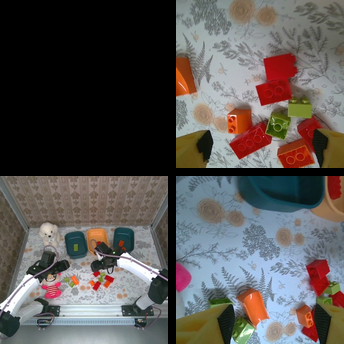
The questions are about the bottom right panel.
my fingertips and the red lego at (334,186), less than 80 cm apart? yes
